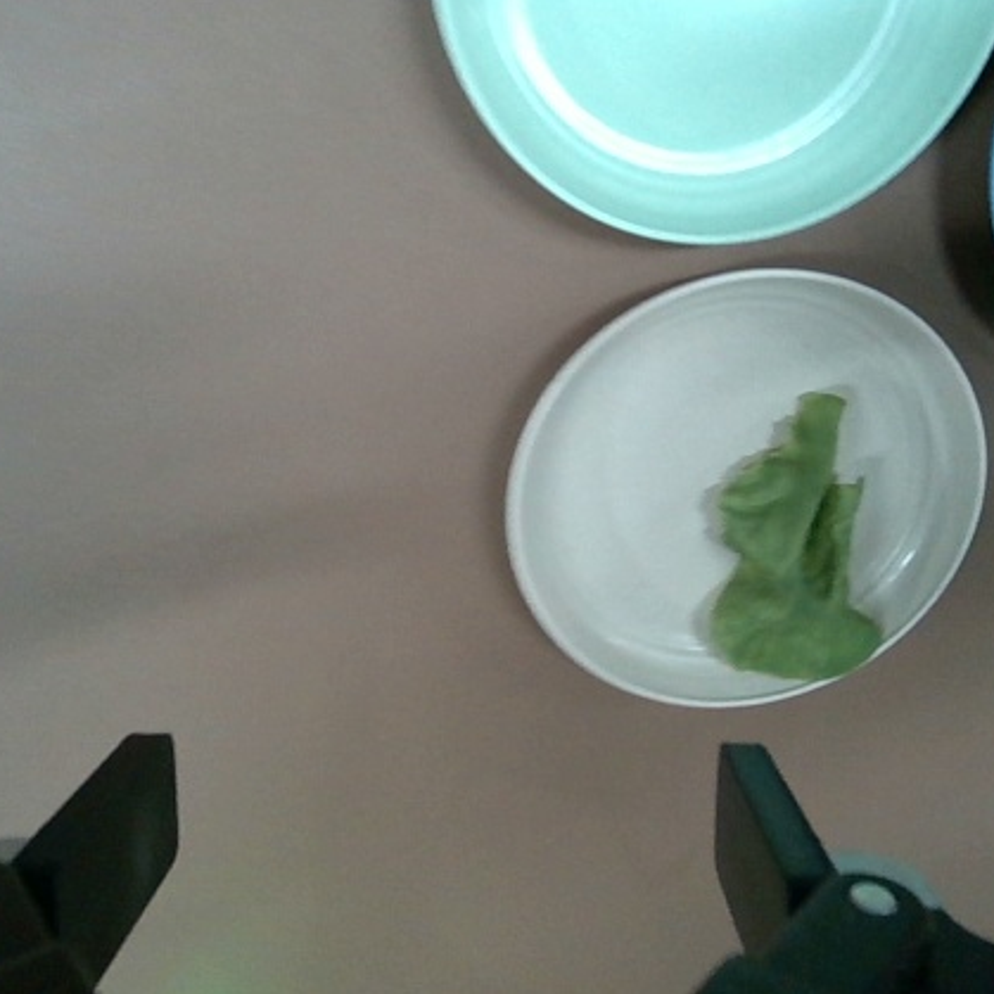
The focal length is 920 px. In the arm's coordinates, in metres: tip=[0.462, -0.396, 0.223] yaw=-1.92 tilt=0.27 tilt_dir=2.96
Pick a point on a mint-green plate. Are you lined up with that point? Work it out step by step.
Mint-green plate: at (712, 48)
Where the gripper would land: (453, 400)
Offset right in the picture ≈ 0.098 m
Offset up in the picture ≈ 0.131 m
Picture right, in the arm's axes = (cos(yaw), sin(yaw)) = (cos(-1.92), sin(-1.92)) = (-0.342, -0.940)
Picture up, in the arm's axes = (-sin(yaw), cos(yaw)) = (0.940, -0.342)
Move = offset right · picture right + offset up · picture up = 0.098 · (-0.342, -0.940) + 0.131 · (0.940, -0.342) = (0.090, -0.137) m
Goal = tip + move = (0.462, -0.396) + (0.090, -0.137) = (0.552, -0.533) m
Distance to move = √(0.090² + (-0.137)²) = 0.164 m
Lined up (within 0.02 m)? 0.164 ≥ 0.02, so no
